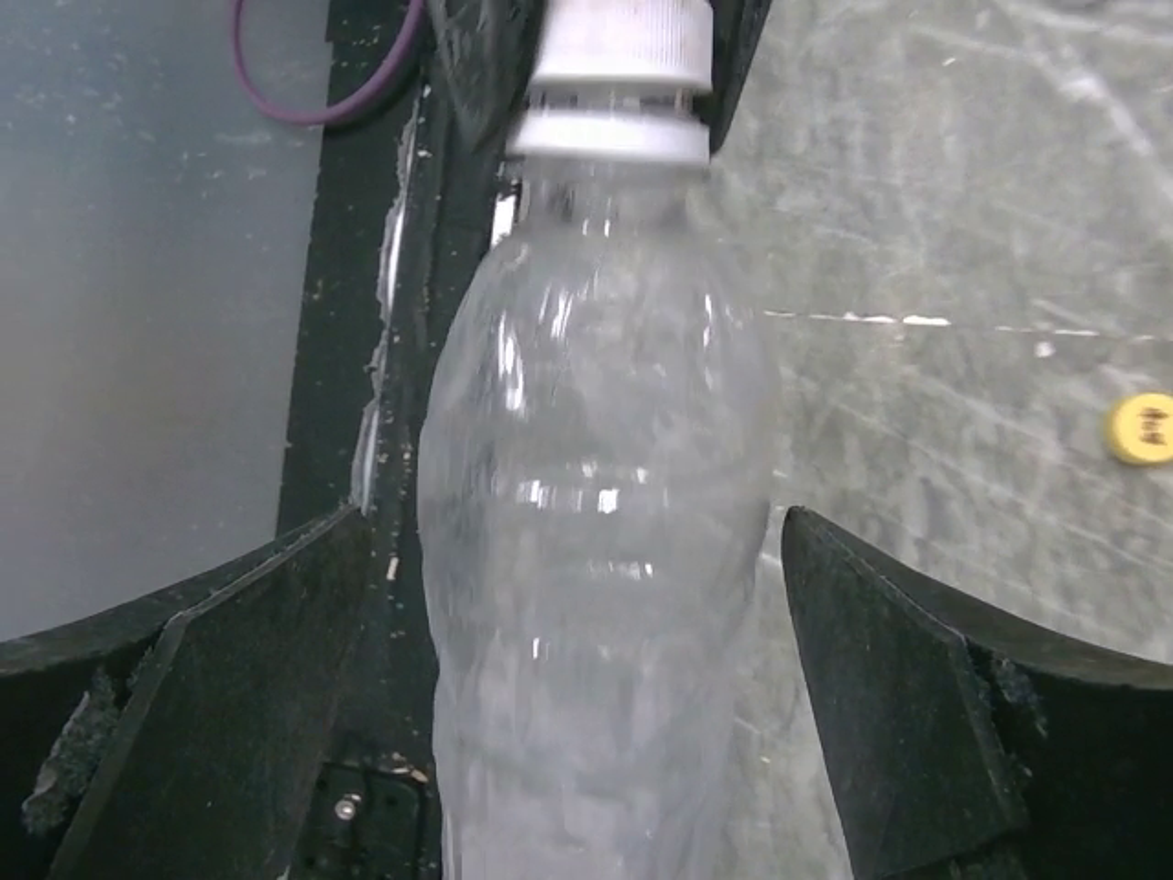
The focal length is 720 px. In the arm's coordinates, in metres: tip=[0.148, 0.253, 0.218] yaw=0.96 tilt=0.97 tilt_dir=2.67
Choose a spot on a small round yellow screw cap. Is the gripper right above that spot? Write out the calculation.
Small round yellow screw cap: pixel (1139, 426)
Going straight down, the gripper lands at: (574, 525)
Gap right in the image ≈ 0.195 m
Gap up in the image ≈ 0.037 m
Image right, in the arm's axes = (cos(yaw), sin(yaw)) = (cos(0.96), sin(0.96)) = (0.574, 0.819)
Image up, in the arm's axes = (-sin(yaw), cos(yaw)) = (-0.819, 0.574)
Move = gap right * image right + gap up * image up = 0.195 * (0.574, 0.819) + 0.037 * (-0.819, 0.574) = (0.082, 0.181) m
New position = tip + move = (0.148, 0.253) + (0.082, 0.181) = (0.230, 0.434) m
Length of the move = sqrt(0.082^2 + 0.181^2) = 0.199 m
Lined up (within 0.02 m)? 0.199 >= 0.02, so no
